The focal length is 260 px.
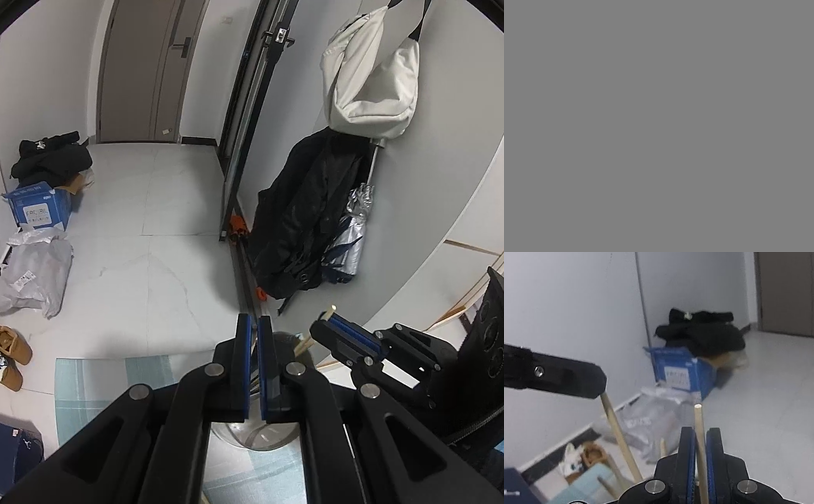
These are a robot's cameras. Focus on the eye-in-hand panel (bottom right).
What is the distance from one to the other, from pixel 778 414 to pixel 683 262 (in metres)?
1.101

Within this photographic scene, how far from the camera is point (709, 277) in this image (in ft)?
5.883

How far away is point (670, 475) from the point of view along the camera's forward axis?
3.62 inches

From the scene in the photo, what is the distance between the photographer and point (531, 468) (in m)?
0.995

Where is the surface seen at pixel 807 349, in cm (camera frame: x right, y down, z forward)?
(119.9, -23.0, 182.6)

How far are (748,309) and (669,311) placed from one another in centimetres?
122.4

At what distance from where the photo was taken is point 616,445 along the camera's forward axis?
3.879 ft

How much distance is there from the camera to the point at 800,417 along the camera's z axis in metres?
1.098

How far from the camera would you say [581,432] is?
118.7 centimetres

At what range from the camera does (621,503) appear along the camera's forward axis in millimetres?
75

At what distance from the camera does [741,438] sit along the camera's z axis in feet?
3.515

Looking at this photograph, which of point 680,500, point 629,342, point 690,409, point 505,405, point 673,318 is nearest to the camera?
point 680,500

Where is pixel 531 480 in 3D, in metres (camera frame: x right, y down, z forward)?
(-0.588, 0.451, 0.988)

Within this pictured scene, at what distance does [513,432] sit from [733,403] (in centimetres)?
109.6

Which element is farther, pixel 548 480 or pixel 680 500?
pixel 548 480

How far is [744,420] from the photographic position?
1188 millimetres

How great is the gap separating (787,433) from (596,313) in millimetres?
1029

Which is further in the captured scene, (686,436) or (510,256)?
(510,256)

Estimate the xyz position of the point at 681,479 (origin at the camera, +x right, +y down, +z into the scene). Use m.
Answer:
(0.007, 0.035, 0.085)

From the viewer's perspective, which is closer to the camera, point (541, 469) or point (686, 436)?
point (686, 436)

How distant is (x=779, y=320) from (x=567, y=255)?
2.036 meters

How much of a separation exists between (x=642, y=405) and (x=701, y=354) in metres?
0.394

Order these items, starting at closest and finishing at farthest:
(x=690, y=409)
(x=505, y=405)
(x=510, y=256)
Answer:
(x=510, y=256) → (x=505, y=405) → (x=690, y=409)
